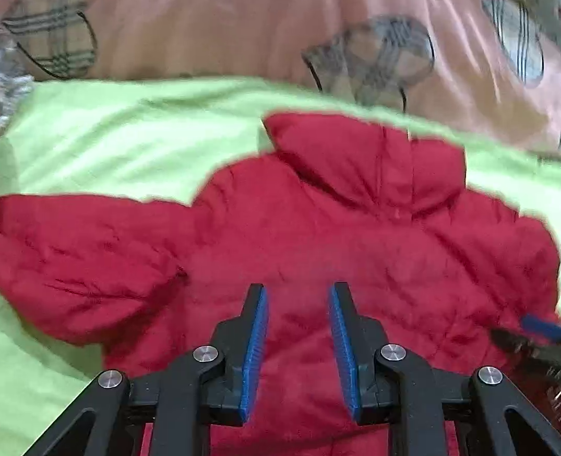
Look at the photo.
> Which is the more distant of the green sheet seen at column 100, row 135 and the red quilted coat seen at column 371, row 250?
Farther: the green sheet
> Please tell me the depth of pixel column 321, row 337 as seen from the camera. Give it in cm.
Somewhere near 21.2 centimetres.
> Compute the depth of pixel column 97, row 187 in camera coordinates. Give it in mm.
It's about 311 millimetres away.
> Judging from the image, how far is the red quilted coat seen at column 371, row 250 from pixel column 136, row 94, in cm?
Best guess: 32.5 centimetres.
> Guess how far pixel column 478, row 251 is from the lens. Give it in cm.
Pixel column 478, row 251 sits about 23.6 centimetres away.
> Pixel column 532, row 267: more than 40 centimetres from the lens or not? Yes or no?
No.
